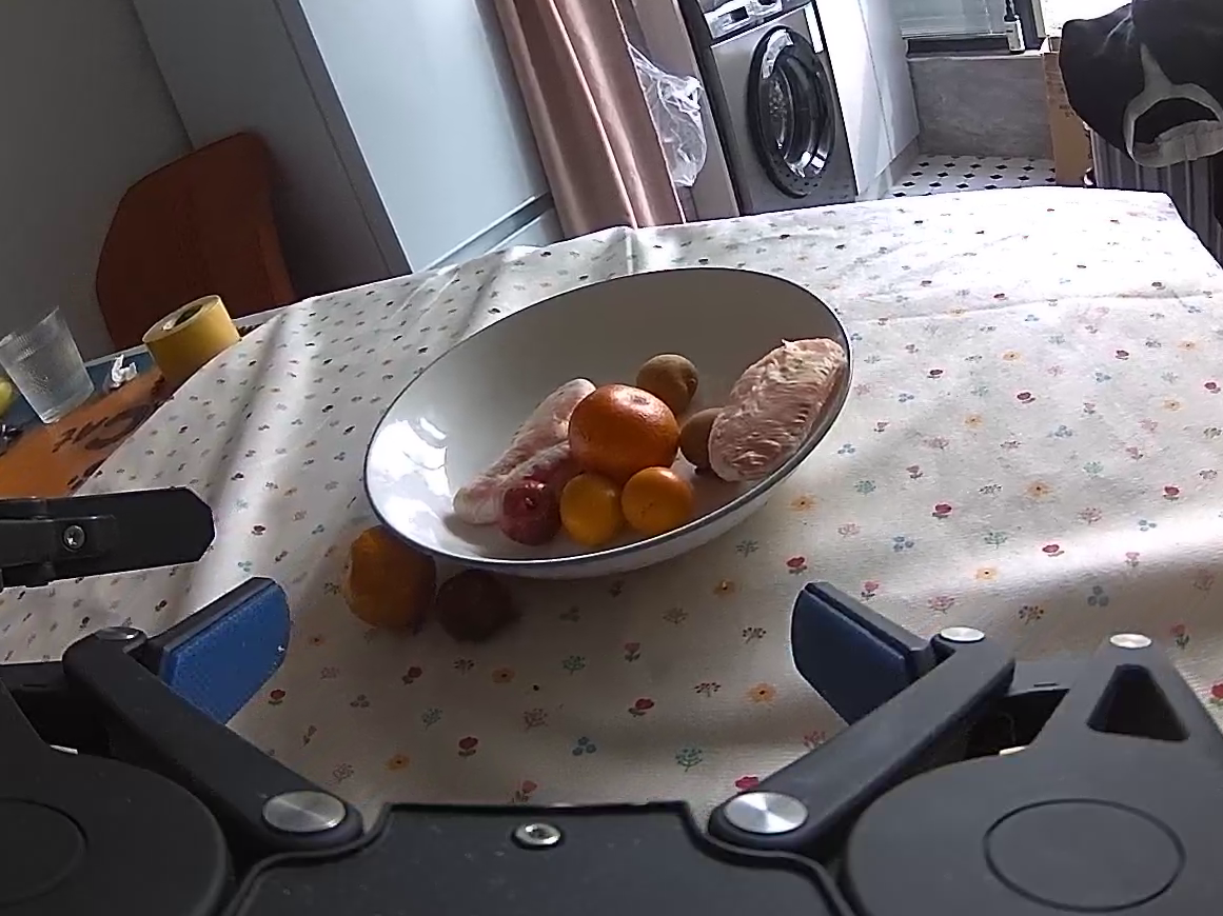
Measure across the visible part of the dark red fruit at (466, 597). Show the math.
True span ≈ 2.6 cm
Edges: (451, 577), (494, 635)
Span in the image = √((494 - 451)² + (635 - 577)²) = 72 px
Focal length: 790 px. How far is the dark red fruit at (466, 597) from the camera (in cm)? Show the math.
Distance = focal length · true span / span in the image = 790 · 2.6 / 72 = 28.5 cm
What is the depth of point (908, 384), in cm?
31.6
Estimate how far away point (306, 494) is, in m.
0.40
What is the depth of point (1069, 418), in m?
0.26
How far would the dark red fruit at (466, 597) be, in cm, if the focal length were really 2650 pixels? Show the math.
Distance = focal length · true span / span in the image = 2650 · 2.6 / 72 = 95.7 cm
